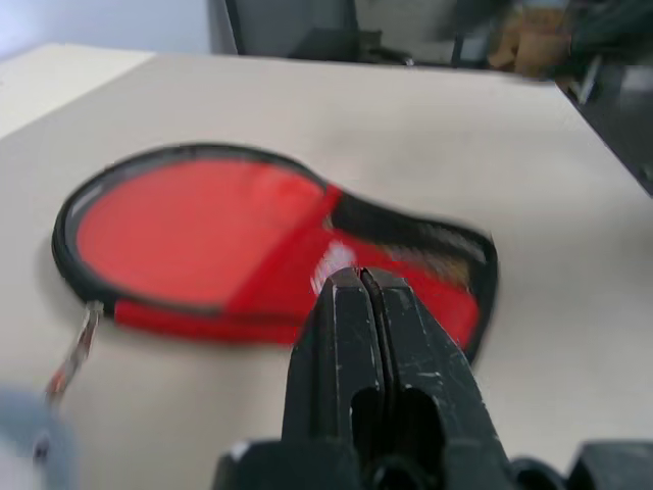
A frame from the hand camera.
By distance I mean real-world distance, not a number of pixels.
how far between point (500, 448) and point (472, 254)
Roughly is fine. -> 21 centimetres
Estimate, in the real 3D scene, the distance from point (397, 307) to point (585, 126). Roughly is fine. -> 46 centimetres
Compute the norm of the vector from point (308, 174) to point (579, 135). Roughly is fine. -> 30 centimetres
